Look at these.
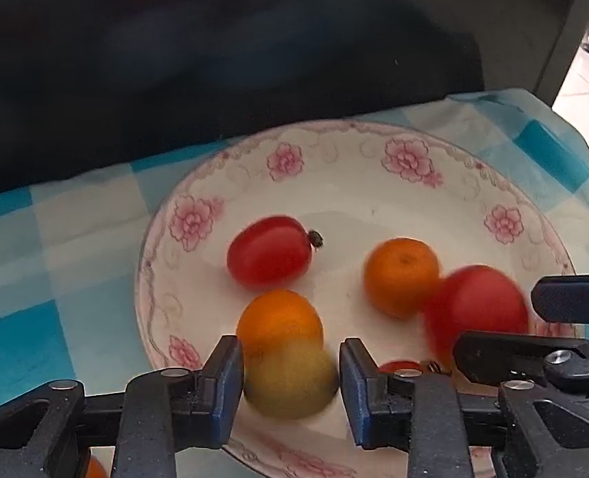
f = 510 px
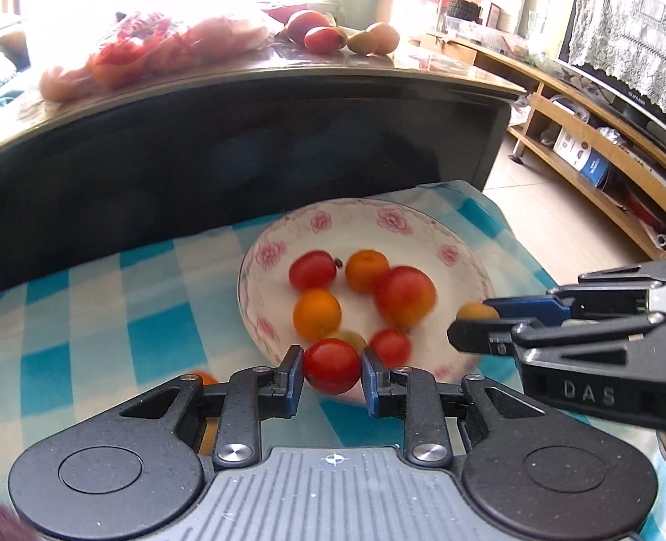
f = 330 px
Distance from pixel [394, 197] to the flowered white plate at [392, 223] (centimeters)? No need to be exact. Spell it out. seven centimetres
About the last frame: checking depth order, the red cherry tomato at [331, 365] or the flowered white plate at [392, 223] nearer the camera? the red cherry tomato
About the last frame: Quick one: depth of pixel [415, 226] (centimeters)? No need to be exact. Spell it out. twenty-seven centimetres
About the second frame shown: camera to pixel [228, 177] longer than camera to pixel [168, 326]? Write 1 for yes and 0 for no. 1
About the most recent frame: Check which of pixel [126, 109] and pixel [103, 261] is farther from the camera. pixel [103, 261]
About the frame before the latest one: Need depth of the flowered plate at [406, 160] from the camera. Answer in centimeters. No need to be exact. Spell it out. twenty-five centimetres
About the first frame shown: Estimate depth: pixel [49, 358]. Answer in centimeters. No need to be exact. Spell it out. nineteen centimetres
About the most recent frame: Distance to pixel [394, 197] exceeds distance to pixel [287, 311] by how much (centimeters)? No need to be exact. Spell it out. eleven centimetres
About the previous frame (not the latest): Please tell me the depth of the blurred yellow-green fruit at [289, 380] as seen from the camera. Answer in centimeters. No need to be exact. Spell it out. fifteen centimetres
